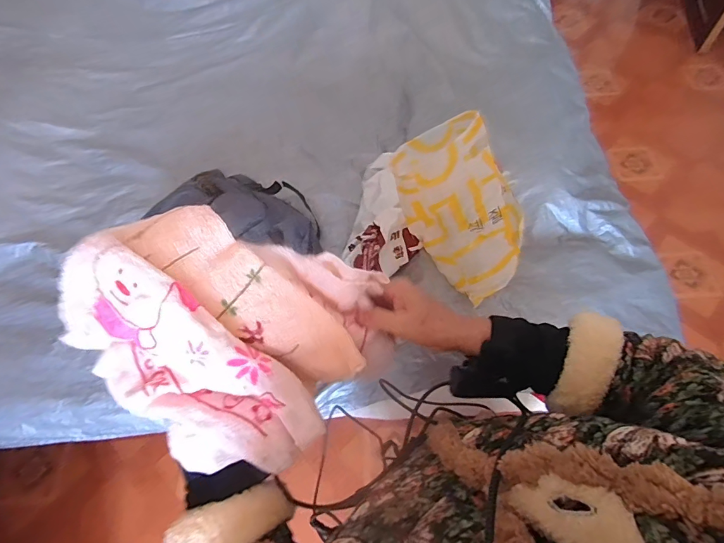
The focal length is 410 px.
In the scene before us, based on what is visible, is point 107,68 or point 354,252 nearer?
point 354,252

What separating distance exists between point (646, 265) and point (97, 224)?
1.32 meters

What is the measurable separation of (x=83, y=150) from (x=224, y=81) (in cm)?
44.6

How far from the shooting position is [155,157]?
1171mm

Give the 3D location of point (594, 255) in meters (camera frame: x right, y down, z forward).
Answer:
(0.527, -0.037, 0.888)

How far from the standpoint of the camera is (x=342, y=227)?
0.97m

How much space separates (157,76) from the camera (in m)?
1.32

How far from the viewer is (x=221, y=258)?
0.40 m

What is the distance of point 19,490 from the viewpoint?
1.33 m

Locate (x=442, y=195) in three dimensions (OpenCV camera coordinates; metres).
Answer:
(0.142, -0.134, 0.703)

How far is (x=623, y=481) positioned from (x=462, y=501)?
130mm

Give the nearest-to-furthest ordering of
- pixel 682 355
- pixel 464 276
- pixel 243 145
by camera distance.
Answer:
pixel 682 355 → pixel 464 276 → pixel 243 145

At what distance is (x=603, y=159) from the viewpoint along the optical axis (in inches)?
41.67

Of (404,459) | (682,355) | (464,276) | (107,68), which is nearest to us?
(682,355)

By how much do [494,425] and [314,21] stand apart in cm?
134.0

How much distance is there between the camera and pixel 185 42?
135.7 centimetres

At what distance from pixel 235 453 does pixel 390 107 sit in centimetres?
102.3

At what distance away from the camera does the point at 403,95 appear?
3.787 feet

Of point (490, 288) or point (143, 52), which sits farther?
point (143, 52)

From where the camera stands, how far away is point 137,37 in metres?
1.38

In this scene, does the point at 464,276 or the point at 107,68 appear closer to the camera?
the point at 464,276

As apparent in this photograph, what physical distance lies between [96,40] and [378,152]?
3.388ft

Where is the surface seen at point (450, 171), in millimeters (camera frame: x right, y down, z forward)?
(150, -169, 675)
